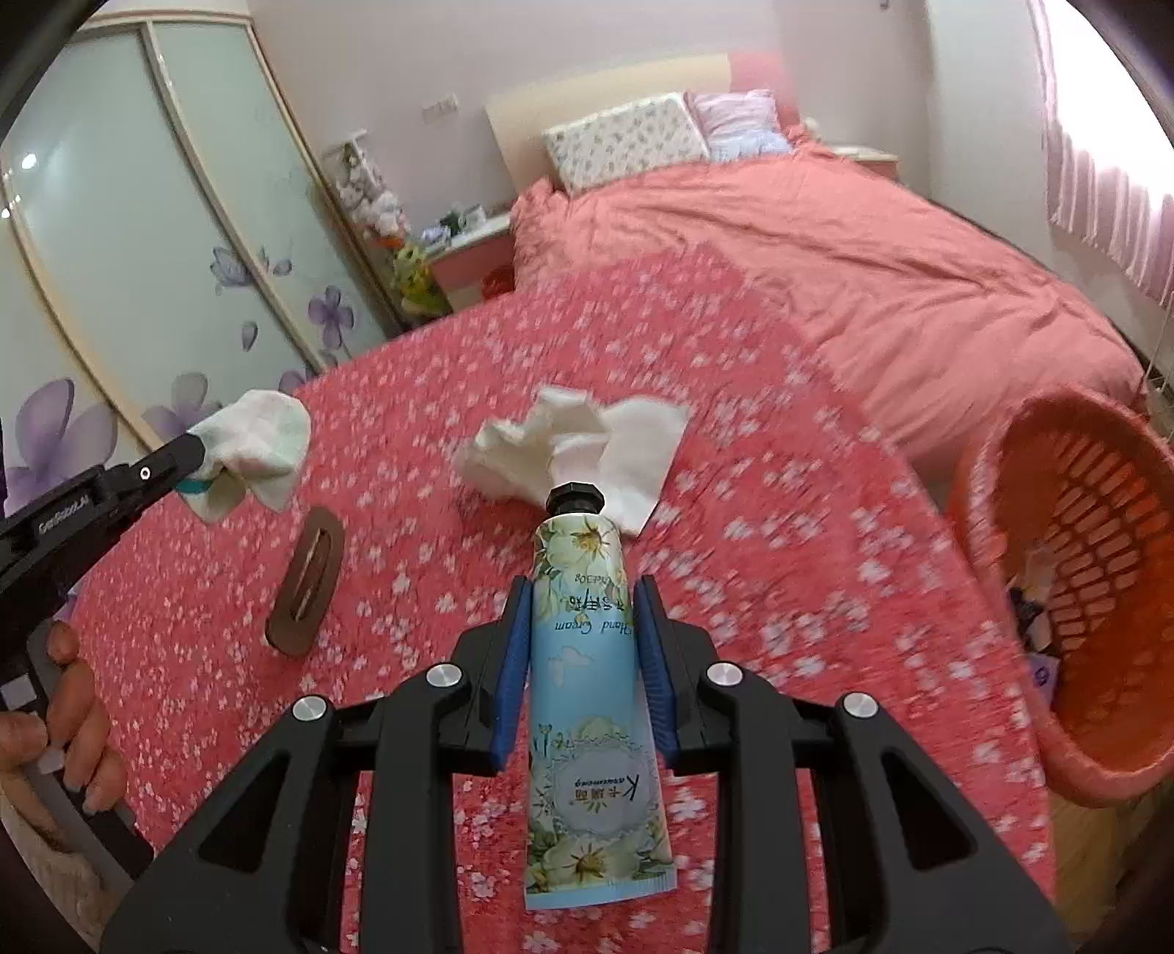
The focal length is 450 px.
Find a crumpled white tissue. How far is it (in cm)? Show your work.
Location: (581, 452)
Opposite edges: (485, 422), (667, 474)
Size in the image = sqrt((667 - 485)**2 + (474 - 422)**2) = 189 px
Real size ~ 9.1 cm
Distance = focal length * real size / size in the image = 450 * 9.1 / 189 = 21.7 cm
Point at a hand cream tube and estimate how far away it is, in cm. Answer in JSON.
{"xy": [588, 661], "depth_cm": 9.5}
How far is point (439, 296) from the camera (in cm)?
202.0
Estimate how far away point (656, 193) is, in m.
1.43
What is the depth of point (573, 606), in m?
0.10
